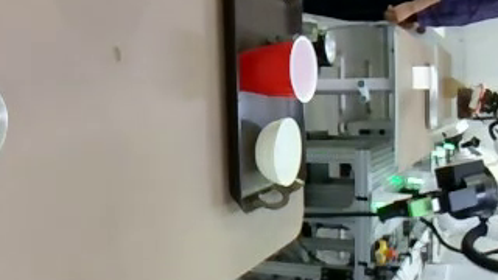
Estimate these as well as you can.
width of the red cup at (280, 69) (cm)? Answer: Roughly 9.2 cm.
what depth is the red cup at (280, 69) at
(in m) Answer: Roughly 0.941 m.
